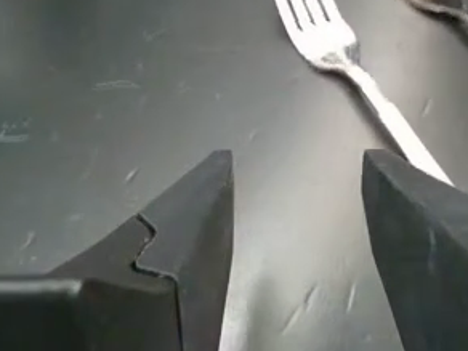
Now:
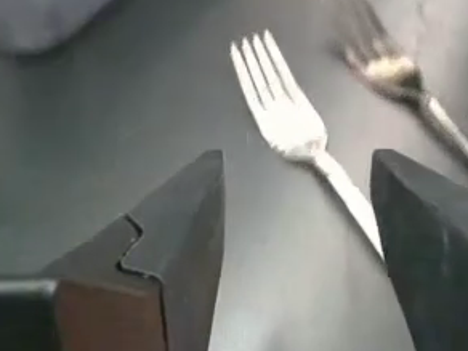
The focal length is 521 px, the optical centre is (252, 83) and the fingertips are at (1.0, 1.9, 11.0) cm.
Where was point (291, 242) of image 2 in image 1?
[317, 150]
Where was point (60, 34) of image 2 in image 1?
out of view
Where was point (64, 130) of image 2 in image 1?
[85, 31]
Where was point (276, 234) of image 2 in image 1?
[302, 142]
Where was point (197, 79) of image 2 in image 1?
out of view
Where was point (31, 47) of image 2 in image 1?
out of view
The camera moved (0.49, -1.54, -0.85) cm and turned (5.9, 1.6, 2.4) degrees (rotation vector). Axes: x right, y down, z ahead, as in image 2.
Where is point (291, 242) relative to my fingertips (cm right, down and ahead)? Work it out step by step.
In image 1: (317, 150)
Lens distortion: small
Corrected for the turn = (317, 150) rotated by (-5.9, -1.6, -2.4) degrees = (307, 203)
Disparity in y = 203 - 242 = -39 px
Pixels from centre = 203 - 83 = 120 px
Depth = (focal length × move down - pixels from centre × move ahead) / disparity = (521 × (-1.54) - 120 × (-0.85)) / (-39) = (-802.34 - (-102)) / (-39) = -700.34 / (-39) = 18.0 cm
Right of the camera = (x - centre x) × depth / focal length = (291 - 252) × 18.0 / 521 = 1.3 cm
Down from the camera = (y - centre y) × depth / focal length = (242 - 83) × 18.0 / 521 = 5.5 cm
From the fingertips = (right, down, depth) - fingertips = (1.3, 5.5, 18.0) - (1.0, 1.9, 11.0) = (0.3, 3.6, 7.0) cm
Between the fingers? no
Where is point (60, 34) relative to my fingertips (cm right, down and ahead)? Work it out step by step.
In image 1: out of view, so can't triangulate
Depth ≈ 24.2 cm
Right of the camera = (x - centre x) × depth / focal length = (60 - 252) × 24.2 / 521 = -8.9 cm
Down from the camera = (y - centre y) × depth / focal length = (34 - 83) × 24.2 / 521 = -2.3 cm
From the fingertips = (right, down, depth) - fingertips = (-8.9, -2.3, 24.2) - (1.0, 1.9, 11.0) = (-9.9, -4.2, 13.2) cm
Between the fingers? no
